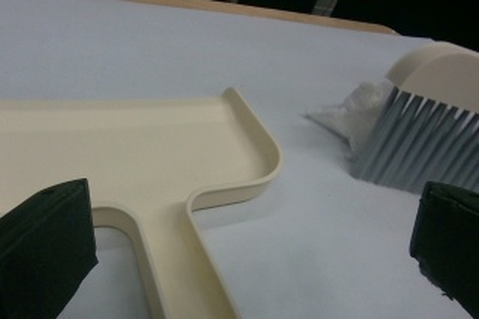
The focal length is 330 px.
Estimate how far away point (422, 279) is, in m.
0.183
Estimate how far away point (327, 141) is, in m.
0.255
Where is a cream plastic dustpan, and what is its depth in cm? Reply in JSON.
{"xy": [171, 158], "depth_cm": 19.4}
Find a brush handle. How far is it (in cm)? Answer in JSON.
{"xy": [445, 72], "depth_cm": 18.5}
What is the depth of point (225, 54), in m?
0.315
